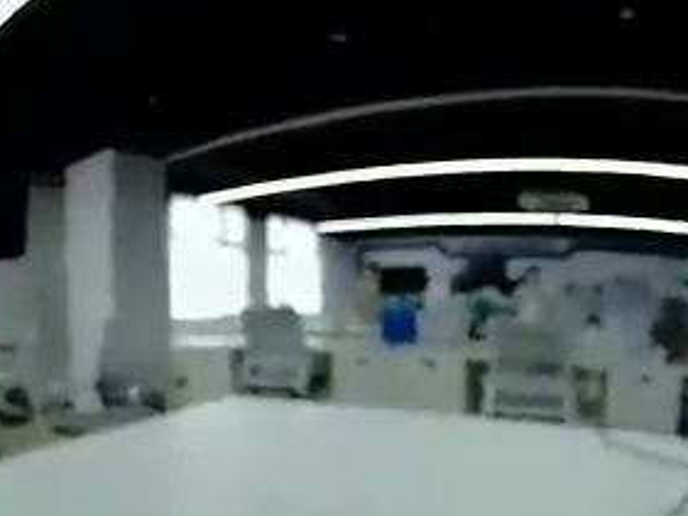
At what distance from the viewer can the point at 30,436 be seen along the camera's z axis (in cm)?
198.8

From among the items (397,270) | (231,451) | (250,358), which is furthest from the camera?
(397,270)

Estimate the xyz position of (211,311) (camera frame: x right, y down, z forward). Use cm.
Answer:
(-124.3, 48.8, 477.0)

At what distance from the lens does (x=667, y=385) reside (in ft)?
7.487

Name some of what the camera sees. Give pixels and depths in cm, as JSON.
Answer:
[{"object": "table", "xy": [483, 514], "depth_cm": 54.2}]

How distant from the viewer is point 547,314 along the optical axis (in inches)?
134.47

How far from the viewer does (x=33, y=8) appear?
7.260 ft

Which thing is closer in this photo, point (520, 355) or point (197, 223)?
point (520, 355)

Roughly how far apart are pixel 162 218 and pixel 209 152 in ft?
2.756

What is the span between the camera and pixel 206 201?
5.075 meters

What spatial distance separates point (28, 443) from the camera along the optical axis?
1966 millimetres

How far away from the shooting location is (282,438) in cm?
89.0

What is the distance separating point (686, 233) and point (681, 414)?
1.958 metres

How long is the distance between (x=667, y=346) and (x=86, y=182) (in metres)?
4.593

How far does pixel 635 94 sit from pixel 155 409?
12.456 ft

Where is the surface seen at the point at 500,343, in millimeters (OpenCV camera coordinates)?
(829, 418, 2627)

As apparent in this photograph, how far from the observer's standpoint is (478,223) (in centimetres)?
446.6

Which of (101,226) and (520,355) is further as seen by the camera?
(101,226)
